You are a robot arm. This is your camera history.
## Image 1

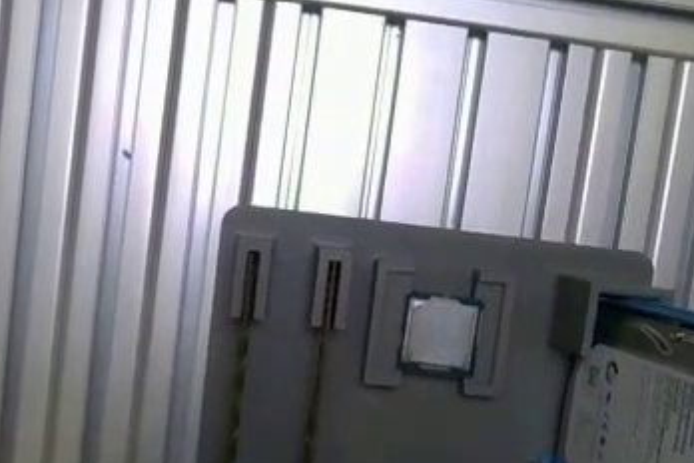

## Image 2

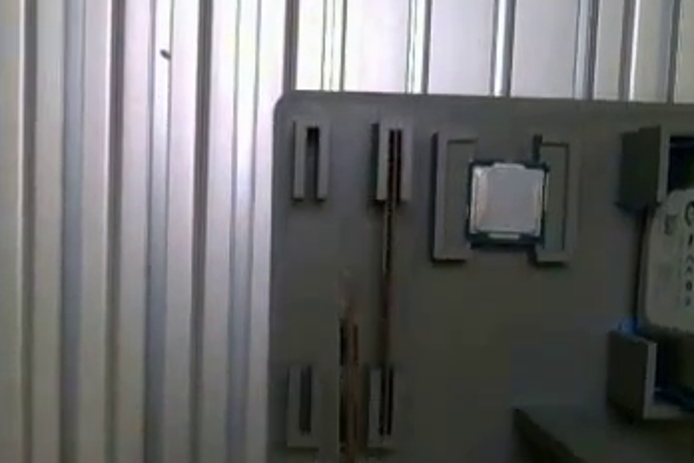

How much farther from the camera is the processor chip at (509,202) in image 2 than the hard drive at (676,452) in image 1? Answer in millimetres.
69 mm
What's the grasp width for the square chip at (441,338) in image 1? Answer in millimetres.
~32 mm
